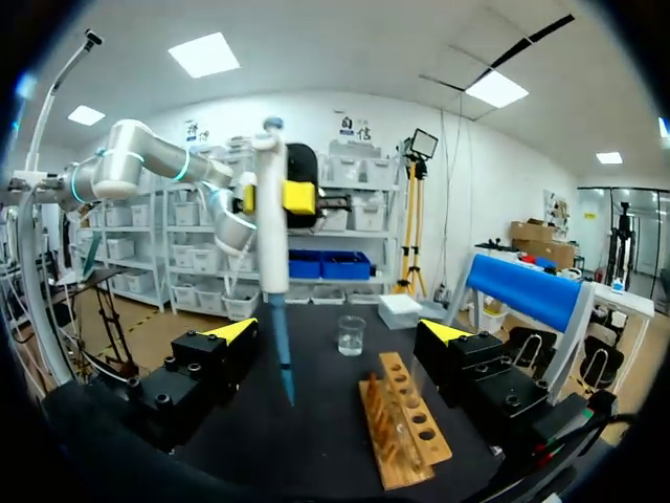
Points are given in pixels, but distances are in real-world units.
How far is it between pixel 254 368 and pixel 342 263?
1491 mm

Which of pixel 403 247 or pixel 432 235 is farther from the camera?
pixel 432 235

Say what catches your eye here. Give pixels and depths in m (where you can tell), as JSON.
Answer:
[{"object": "beaker", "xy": [351, 336]}, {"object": "rack", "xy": [407, 430]}, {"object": "pipette", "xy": [272, 220], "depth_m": 0.161}]

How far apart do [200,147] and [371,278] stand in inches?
99.05

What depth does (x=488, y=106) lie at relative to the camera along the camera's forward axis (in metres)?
1.919

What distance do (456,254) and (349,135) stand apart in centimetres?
199.3

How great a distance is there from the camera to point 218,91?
1940 mm

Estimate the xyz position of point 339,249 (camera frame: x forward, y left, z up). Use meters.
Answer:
(2.464, -0.001, -0.052)

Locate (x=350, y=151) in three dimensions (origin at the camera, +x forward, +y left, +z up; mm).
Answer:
(2329, -119, 1053)

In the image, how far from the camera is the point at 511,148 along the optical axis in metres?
2.512

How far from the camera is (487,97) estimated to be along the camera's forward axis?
5.627 ft

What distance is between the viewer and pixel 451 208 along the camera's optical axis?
2.522m

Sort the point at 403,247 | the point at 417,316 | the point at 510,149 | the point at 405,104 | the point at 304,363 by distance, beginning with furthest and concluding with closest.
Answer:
the point at 510,149, the point at 405,104, the point at 403,247, the point at 417,316, the point at 304,363

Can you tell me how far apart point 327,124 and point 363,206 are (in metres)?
1.208

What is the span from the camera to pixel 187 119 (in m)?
2.066

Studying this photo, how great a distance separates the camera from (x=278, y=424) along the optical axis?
26.2 centimetres

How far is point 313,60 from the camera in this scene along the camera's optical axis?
1.593 metres

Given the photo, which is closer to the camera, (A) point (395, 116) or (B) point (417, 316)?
(B) point (417, 316)
